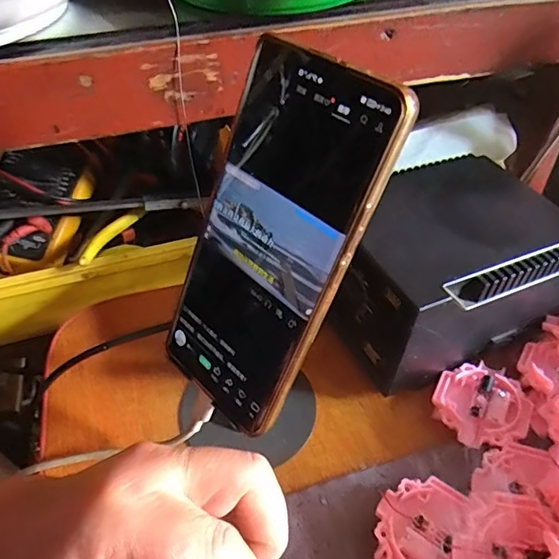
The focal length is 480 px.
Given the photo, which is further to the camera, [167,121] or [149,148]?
[149,148]

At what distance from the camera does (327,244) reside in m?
0.18

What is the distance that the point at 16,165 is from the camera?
41.1 cm

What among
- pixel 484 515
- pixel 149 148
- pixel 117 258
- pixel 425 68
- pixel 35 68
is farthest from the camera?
pixel 149 148

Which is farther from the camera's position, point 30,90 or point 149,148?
point 149,148

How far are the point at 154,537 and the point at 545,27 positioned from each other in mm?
368

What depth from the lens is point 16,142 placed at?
0.27 m

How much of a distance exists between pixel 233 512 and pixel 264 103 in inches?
6.39

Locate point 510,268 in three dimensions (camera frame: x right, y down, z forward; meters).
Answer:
(0.127, -0.006, 0.261)

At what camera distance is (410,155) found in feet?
1.19

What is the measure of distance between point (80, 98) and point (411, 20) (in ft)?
0.65

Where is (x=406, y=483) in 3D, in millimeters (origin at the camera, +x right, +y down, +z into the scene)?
(66, 106, 247)

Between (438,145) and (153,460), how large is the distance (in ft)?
1.00

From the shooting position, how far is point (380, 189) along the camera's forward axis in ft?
0.57

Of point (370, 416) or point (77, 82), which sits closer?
point (77, 82)

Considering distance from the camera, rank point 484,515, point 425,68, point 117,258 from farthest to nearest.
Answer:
point 117,258 > point 425,68 > point 484,515

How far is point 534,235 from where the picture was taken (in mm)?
285

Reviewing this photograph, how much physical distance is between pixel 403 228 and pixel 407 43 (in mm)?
117

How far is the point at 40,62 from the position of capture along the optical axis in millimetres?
245

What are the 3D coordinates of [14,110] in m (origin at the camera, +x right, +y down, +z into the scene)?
(-0.141, -0.090, 0.254)

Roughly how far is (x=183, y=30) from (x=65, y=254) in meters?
0.24

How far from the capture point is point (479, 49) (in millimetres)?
315

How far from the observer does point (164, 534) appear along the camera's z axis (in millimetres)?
157
